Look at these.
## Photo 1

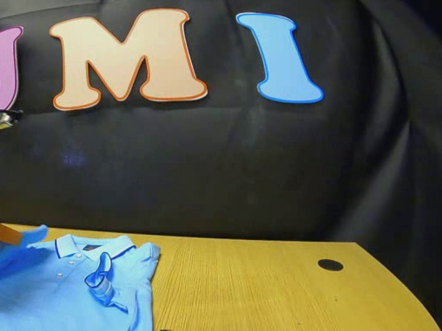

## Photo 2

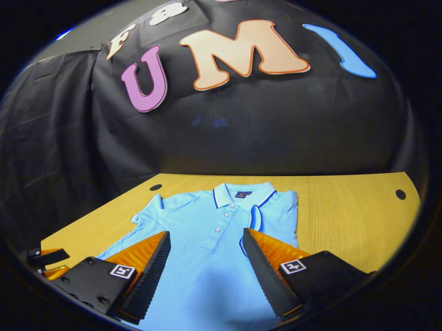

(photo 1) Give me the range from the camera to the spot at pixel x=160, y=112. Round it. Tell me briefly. The camera is 62 centimeters from the spot at pixel x=160, y=112.
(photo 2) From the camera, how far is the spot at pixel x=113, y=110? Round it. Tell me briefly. Depth: 57 centimeters.
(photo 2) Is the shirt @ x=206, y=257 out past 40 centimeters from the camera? No
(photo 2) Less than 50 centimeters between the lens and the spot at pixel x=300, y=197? Yes
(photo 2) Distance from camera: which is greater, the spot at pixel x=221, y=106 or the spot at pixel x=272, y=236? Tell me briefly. The spot at pixel x=221, y=106 is more distant.
